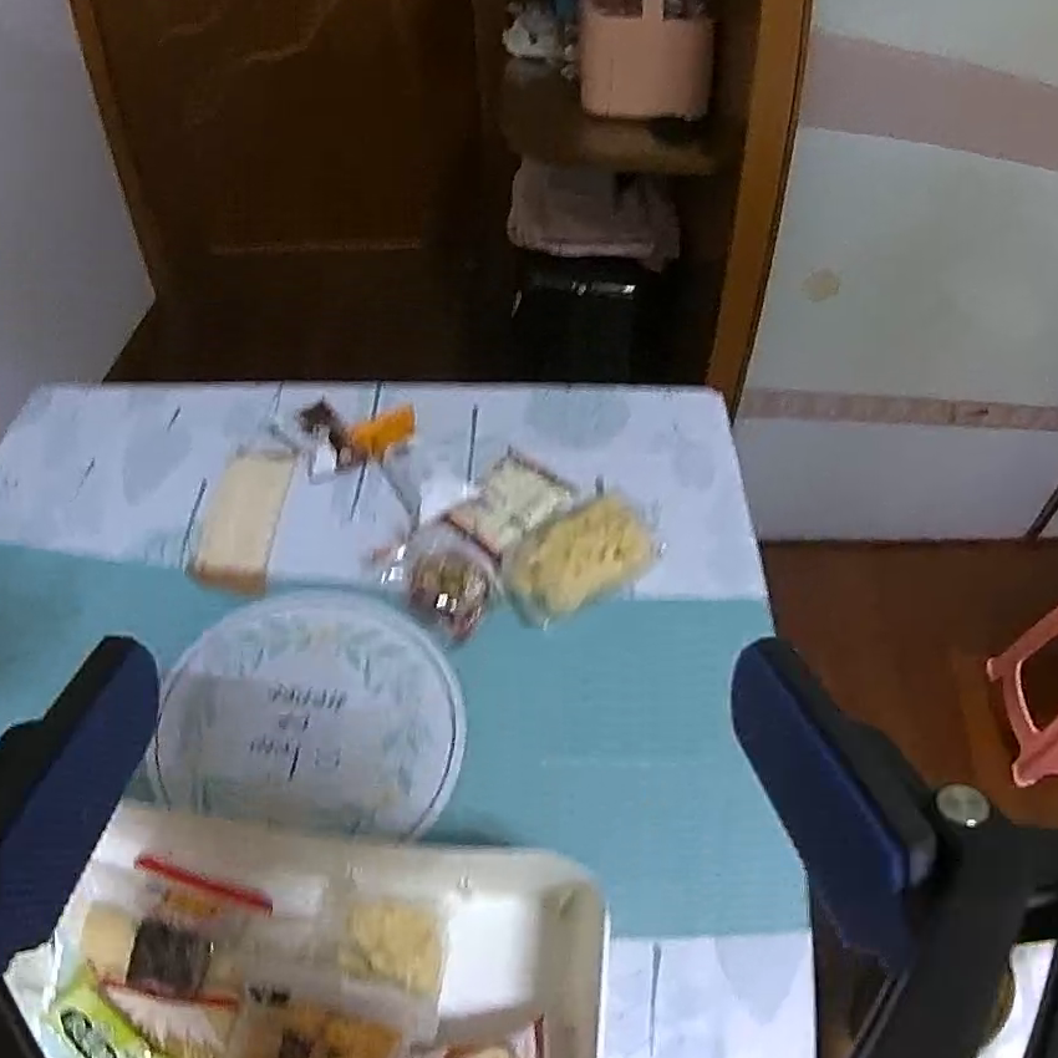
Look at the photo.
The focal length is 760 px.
Is the yellow biscuit pack @ (586, 552) narrow enough for fingers limited to a 2 inches opening?
No
Benchmarked against the orange packet, is the white tray @ (574, 912) farther or closer from the viewer's standpoint?
Closer
Destination is the white tray @ (574, 912). Moving the pale wafer pack @ (244, 520) there: closer to the camera or farther from the camera?
Closer
which way does the white tray @ (574, 912) need to move to get to the orange packet? left or right?
Left
